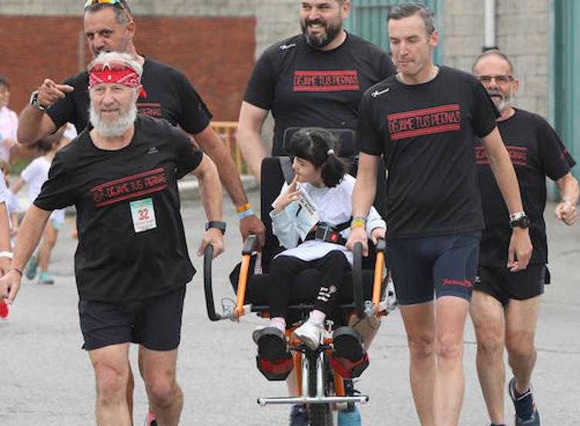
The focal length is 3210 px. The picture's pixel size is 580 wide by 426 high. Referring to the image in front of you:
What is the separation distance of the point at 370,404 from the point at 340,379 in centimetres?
300

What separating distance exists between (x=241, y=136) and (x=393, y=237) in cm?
201

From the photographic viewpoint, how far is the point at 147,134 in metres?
13.4

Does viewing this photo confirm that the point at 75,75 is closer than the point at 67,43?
Yes

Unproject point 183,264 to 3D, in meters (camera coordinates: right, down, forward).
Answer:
(-0.45, 0.22, 13.59)

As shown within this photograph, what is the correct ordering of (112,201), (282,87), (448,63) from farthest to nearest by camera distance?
(448,63), (282,87), (112,201)

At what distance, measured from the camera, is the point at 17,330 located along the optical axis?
23825mm

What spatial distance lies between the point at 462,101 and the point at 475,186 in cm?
46

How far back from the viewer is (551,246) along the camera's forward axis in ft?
110

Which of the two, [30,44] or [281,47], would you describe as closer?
[281,47]

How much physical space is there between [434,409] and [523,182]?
198 centimetres

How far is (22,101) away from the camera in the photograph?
6912 centimetres

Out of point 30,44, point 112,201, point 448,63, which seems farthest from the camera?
point 30,44

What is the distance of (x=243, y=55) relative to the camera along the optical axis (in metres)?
70.5

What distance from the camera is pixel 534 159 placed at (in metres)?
15.4

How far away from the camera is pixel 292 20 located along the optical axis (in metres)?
45.3

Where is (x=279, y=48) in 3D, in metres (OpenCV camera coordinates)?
(-0.05, -0.80, 15.76)

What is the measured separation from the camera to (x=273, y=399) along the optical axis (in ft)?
45.9

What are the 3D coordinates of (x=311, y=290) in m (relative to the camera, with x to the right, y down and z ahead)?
(0.10, 0.35, 14.47)

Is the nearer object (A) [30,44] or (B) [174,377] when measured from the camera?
(B) [174,377]

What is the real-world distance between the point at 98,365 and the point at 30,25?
5527 cm

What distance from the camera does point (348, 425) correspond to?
1630 centimetres

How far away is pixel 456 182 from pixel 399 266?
1.67 feet
